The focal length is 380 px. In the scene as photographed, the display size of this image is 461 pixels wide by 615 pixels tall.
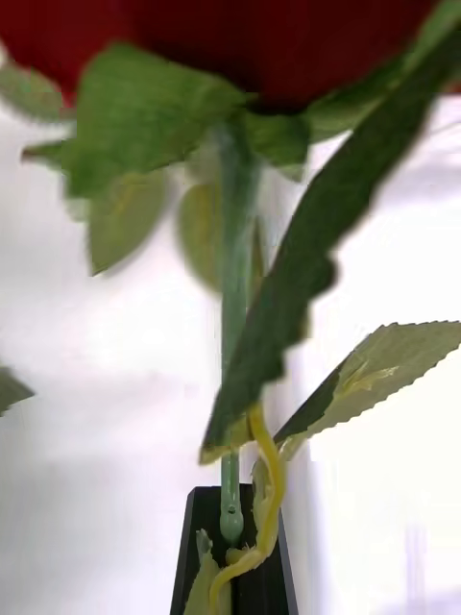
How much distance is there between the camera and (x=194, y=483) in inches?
7.97

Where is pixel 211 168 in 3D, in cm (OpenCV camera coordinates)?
(-0.6, -6.2, 16.7)

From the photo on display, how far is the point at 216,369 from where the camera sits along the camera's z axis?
191mm

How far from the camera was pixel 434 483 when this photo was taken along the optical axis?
22.5 centimetres

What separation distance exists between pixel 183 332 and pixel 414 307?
4.81 inches

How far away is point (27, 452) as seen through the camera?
18.2 centimetres

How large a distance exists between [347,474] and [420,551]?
0.258 ft

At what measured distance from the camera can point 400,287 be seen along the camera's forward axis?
0.196 m

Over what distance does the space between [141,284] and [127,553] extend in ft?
0.484

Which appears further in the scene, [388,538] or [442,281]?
[388,538]

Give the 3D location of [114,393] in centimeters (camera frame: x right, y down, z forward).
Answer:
(-5.4, 4.1, 18.4)

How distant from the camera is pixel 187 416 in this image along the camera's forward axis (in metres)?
0.194

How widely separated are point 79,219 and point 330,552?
235mm

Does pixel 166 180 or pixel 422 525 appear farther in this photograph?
pixel 422 525

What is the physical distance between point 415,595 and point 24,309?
29.1 centimetres

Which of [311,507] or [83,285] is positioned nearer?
[83,285]

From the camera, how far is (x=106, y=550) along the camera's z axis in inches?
7.91

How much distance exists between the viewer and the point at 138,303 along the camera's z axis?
6.99 inches

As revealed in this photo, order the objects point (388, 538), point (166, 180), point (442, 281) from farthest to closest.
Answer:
point (388, 538), point (442, 281), point (166, 180)

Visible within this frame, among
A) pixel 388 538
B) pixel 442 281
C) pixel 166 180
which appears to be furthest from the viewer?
pixel 388 538

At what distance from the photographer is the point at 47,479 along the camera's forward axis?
18.7 centimetres

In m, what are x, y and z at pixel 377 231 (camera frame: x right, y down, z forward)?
(0.076, -0.039, 0.187)
